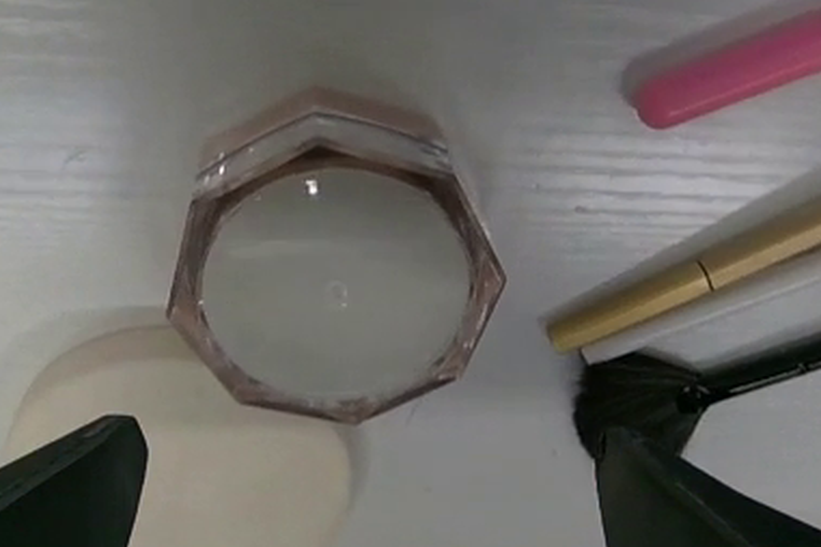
How far is the fingertip position from the black fan brush at (641,393), in cm? A rough figure will do.
Answer:
~10 cm.
